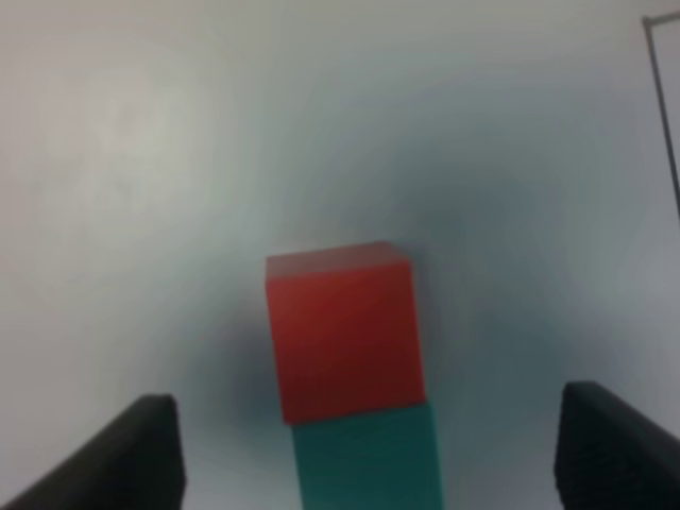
Does the camera see the point at (x=465, y=97) at a greater distance than the red block located at (x=342, y=329)?
yes
Quick one: depth of the point at (x=523, y=165)?
It's 23.0 cm away.
What depth does the camera see the point at (x=625, y=219) at?
Roughly 23.8 cm from the viewpoint.
Tell me the distance between the camera and the point at (x=427, y=122).
It's roughly 22.2 cm from the lens.
What distance is the point at (x=7, y=262) from the camera at?
20.7 cm, roughly.
So how far away from us is the point at (x=235, y=187) in this picture?
I'd say 21.6 cm.
